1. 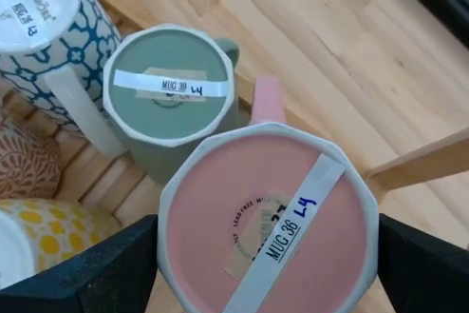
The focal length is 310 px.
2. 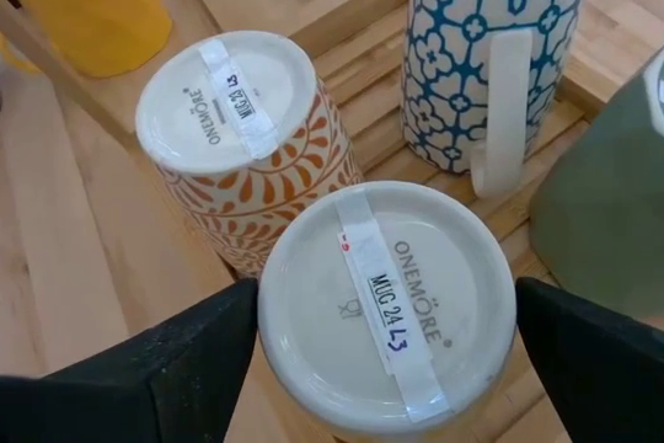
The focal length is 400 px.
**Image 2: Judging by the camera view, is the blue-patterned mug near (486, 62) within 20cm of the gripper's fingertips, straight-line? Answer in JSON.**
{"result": true}

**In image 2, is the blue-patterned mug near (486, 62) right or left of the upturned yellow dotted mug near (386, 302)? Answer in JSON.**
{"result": "right"}

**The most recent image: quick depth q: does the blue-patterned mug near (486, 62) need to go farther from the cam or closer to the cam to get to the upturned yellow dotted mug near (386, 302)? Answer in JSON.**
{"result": "closer"}

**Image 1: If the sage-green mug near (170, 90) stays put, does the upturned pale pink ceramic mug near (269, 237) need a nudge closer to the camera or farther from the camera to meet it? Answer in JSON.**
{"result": "farther"}

